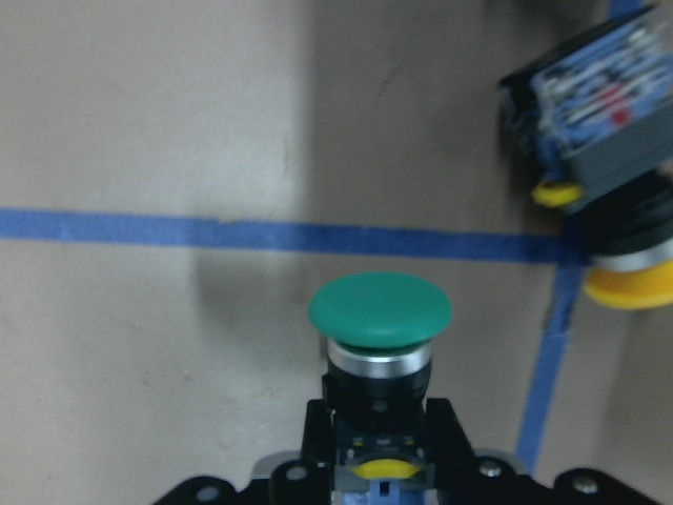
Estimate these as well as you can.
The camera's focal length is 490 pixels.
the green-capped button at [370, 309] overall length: 3.8 cm.
